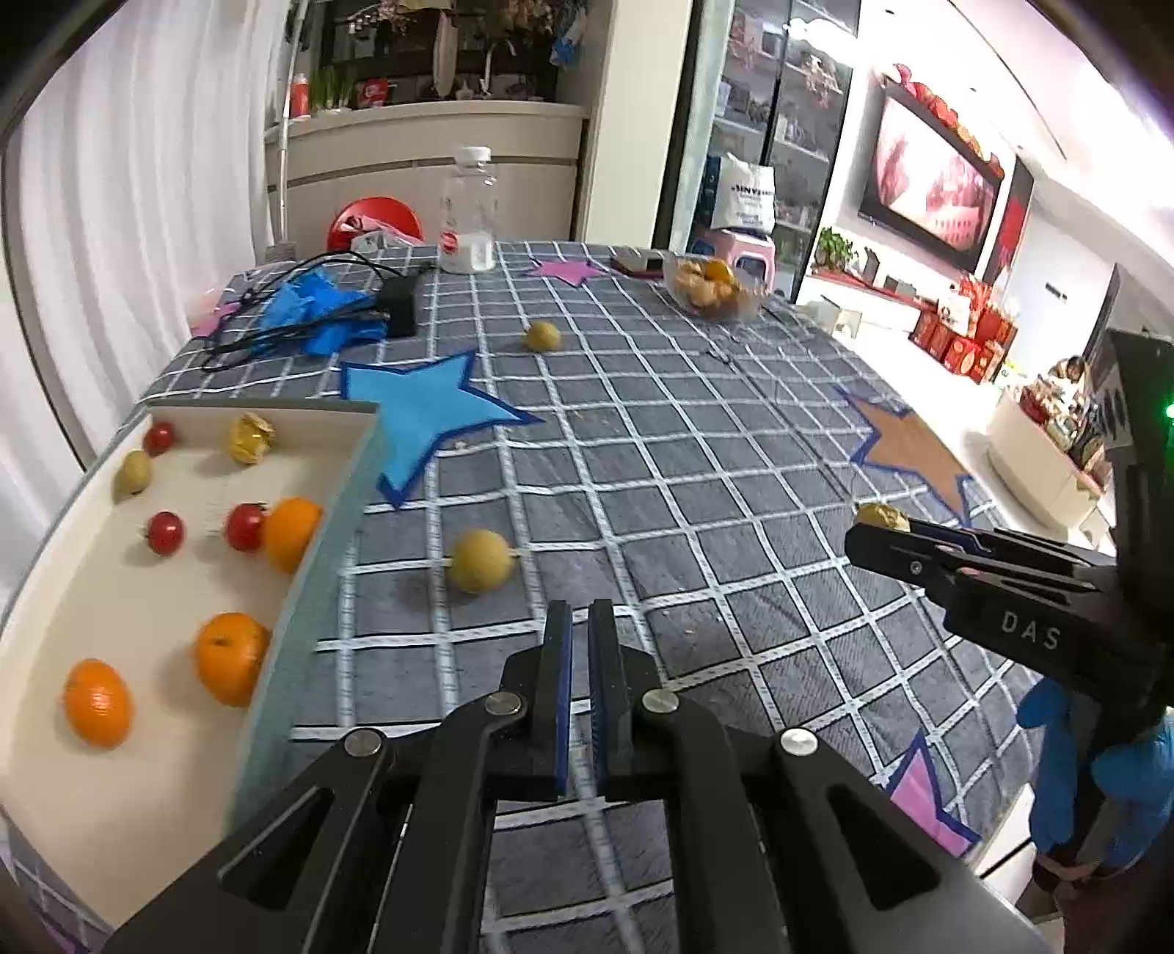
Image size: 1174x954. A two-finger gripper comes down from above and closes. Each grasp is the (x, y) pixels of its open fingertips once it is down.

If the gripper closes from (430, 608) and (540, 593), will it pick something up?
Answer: No

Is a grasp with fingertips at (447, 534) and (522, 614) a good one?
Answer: Yes

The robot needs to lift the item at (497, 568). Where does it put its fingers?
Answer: [[429, 577], [536, 569]]

